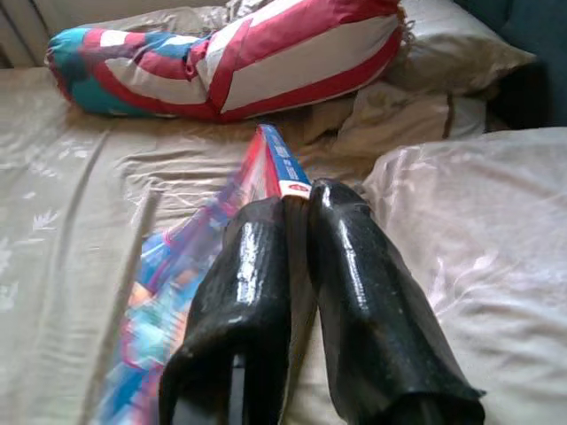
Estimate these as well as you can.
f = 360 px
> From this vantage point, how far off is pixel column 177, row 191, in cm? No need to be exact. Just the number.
68
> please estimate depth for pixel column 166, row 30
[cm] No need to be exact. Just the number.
104
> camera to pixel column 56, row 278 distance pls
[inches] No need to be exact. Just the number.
21
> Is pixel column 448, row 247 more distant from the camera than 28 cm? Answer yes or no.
Yes
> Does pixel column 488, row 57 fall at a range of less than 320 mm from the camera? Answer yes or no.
No
